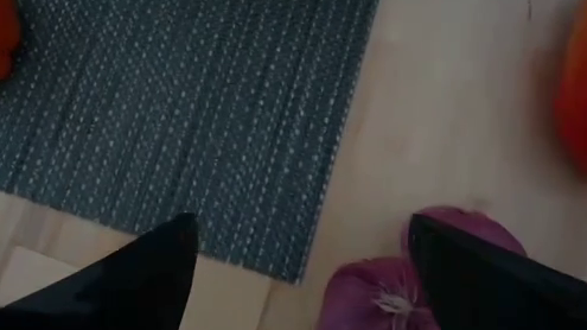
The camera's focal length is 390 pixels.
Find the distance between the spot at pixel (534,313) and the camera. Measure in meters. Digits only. 0.065
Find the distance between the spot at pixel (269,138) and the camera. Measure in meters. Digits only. 0.201
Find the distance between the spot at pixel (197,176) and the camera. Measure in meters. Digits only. 0.198
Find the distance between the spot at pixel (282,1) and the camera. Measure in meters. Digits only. 0.213
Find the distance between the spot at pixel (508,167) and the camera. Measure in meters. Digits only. 0.197
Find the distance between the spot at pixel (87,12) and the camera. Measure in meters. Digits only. 0.214
